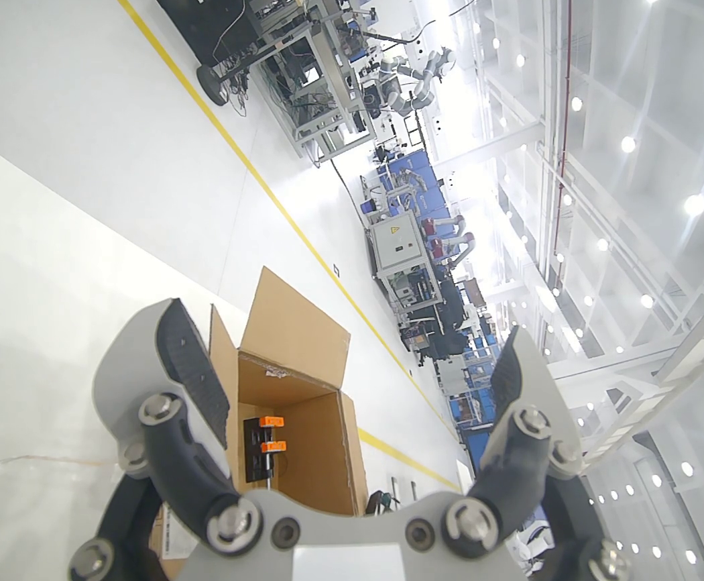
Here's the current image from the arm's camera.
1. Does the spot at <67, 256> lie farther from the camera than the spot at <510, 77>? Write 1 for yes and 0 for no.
0
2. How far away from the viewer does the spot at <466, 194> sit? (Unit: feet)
23
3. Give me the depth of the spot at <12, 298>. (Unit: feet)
1
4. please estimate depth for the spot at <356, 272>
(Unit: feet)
14
